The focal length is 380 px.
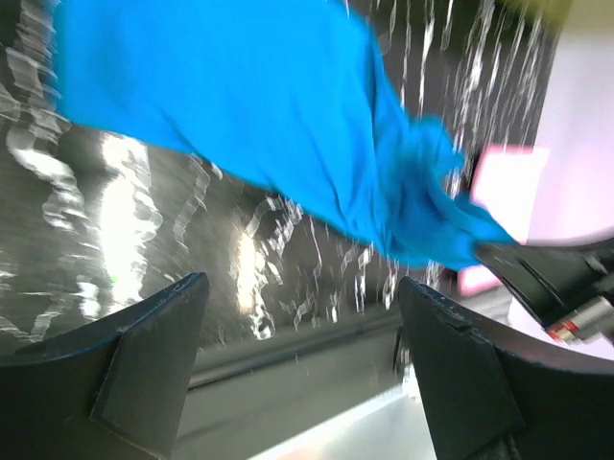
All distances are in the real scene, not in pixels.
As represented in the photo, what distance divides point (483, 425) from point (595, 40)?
88.3 cm

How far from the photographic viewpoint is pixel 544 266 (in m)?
0.301

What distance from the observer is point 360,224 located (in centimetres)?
43.7

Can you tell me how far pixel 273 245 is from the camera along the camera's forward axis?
0.398 metres

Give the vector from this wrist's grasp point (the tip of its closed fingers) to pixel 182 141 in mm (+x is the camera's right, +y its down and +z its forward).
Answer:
(-103, -96, 161)

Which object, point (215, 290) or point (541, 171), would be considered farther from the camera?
point (541, 171)

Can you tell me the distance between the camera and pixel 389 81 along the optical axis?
446 mm

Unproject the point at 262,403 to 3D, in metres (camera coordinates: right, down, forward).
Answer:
(-0.054, 0.201, 0.437)

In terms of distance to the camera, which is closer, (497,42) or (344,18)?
(344,18)

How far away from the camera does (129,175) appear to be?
293 millimetres

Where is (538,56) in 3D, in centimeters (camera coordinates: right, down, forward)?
(41.3, -31.9, 66.4)

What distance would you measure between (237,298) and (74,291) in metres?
0.147

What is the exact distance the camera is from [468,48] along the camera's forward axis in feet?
1.737

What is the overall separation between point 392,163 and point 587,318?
239mm

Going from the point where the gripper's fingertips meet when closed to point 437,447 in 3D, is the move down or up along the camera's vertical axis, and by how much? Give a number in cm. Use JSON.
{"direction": "down", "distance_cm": 4.2}

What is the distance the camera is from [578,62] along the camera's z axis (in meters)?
0.710

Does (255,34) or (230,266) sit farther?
(230,266)

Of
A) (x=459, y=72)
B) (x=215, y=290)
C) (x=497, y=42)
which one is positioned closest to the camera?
(x=215, y=290)

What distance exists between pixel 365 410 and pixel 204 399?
0.948 feet

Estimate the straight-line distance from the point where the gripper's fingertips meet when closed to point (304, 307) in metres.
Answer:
0.305

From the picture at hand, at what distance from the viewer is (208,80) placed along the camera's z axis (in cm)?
31.0

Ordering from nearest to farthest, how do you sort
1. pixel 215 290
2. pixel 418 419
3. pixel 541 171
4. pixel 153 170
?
pixel 153 170 < pixel 215 290 < pixel 418 419 < pixel 541 171

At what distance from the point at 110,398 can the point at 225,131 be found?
11.13 inches

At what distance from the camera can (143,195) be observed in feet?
0.996

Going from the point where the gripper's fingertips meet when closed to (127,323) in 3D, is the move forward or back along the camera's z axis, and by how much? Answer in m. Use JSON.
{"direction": "back", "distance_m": 0.059}

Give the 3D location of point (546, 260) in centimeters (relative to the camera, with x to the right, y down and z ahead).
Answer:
(19.2, 2.2, 30.0)

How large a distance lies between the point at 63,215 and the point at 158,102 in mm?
111
